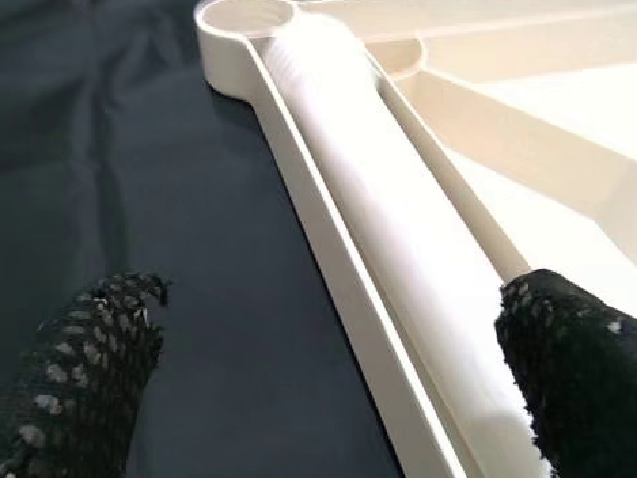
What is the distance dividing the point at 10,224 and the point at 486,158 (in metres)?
0.208

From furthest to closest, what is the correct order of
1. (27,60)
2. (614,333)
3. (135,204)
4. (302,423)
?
1. (27,60)
2. (135,204)
3. (302,423)
4. (614,333)

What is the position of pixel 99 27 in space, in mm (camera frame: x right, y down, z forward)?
(-136, -131, 338)

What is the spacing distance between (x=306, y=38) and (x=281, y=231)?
0.284 ft

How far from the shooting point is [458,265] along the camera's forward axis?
0.163m

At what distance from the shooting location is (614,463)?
7.0 centimetres

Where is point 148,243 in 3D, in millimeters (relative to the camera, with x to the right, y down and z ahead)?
(-67, 2, 215)

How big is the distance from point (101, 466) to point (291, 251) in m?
0.150

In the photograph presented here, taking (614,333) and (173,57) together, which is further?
(173,57)

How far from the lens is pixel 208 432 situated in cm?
16.2

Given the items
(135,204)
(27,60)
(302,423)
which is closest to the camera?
(302,423)

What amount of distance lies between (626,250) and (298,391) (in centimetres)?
13.9

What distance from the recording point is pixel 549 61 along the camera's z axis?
1.007 ft

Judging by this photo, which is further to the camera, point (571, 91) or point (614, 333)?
point (571, 91)

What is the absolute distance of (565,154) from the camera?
23.1 cm

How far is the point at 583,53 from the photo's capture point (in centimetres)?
31.1

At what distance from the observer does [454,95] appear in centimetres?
25.4

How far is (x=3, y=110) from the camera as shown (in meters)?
0.275

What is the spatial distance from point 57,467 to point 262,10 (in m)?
0.264

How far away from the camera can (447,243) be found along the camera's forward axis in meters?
0.169

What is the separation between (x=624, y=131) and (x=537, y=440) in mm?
229

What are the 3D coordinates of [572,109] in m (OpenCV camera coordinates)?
(0.127, -0.065, 0.286)
